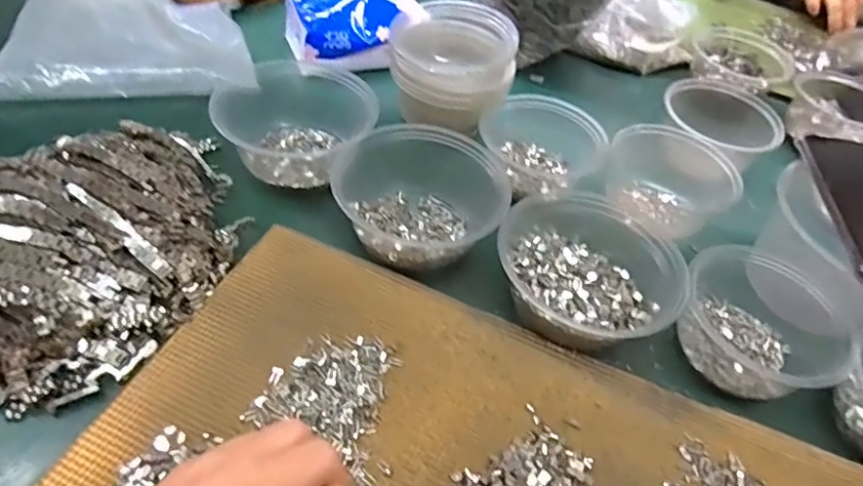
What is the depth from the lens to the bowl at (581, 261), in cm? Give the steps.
Edges: (502, 269), (688, 269)
Real size parallel to the image plane ≈ 14.3 cm
Apparent size = 688 - 502 = 186 px
Focal length ≈ 550 px
Distance = focal length × real size / apparent size = 550 × 14.3 / 186 = 42.3 cm
